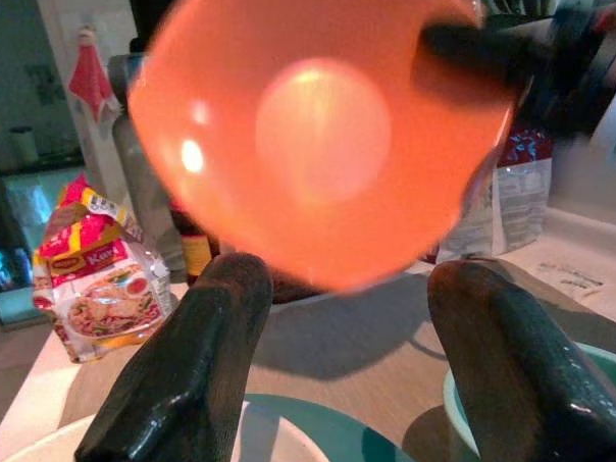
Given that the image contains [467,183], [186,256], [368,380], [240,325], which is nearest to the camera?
[240,325]

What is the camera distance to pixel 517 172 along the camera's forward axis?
1.463 ft

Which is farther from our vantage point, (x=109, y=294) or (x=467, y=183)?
(x=109, y=294)

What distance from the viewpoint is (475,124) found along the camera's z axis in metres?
0.229

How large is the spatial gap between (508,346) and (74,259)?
0.373 m

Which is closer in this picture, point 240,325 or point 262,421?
point 240,325

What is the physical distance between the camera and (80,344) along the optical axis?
0.360 metres

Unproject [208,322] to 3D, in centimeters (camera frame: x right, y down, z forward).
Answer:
(-1.7, 1.5, 6.9)

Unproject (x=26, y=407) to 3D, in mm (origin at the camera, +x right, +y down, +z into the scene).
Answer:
(-216, 135, 317)

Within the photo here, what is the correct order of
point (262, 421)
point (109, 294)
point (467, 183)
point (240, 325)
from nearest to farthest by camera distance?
point (240, 325) → point (262, 421) → point (467, 183) → point (109, 294)

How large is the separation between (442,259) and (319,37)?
0.960ft

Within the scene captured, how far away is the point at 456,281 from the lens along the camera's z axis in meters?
0.091

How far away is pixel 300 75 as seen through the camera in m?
0.257

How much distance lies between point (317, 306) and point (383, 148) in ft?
0.648

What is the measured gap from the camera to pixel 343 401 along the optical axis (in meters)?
0.283

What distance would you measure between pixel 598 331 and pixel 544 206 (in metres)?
0.189

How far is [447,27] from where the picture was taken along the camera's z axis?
224 millimetres

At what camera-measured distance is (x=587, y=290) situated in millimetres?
369

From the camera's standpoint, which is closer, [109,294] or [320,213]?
[320,213]

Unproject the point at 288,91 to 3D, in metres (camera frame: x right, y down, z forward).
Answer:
(-0.012, -0.087, 0.258)

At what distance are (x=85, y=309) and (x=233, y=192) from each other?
0.206 m

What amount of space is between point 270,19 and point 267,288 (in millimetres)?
198

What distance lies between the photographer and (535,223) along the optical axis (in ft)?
1.538
